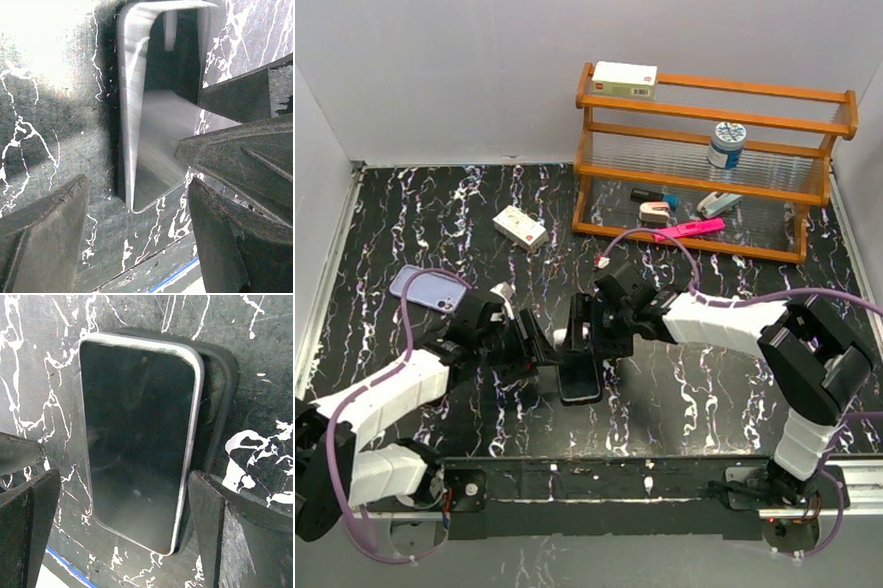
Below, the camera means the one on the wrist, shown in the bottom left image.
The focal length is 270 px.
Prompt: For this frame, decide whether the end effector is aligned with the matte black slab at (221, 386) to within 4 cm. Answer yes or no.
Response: No.

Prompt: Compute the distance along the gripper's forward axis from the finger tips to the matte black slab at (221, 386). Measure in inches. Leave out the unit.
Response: 0.6

